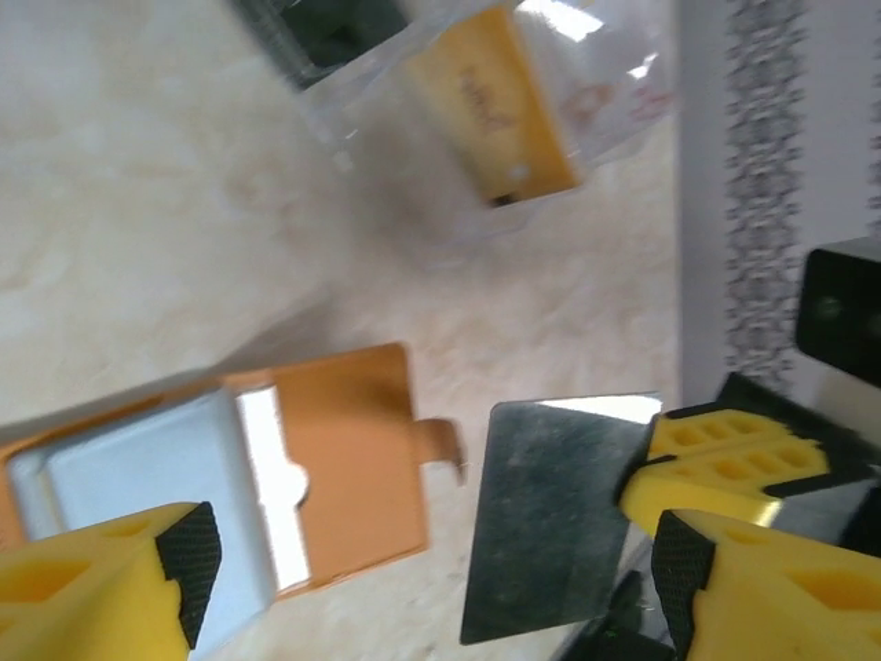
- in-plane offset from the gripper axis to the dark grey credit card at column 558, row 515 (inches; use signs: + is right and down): [1.4, 1.8]
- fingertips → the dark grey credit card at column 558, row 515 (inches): 3.0
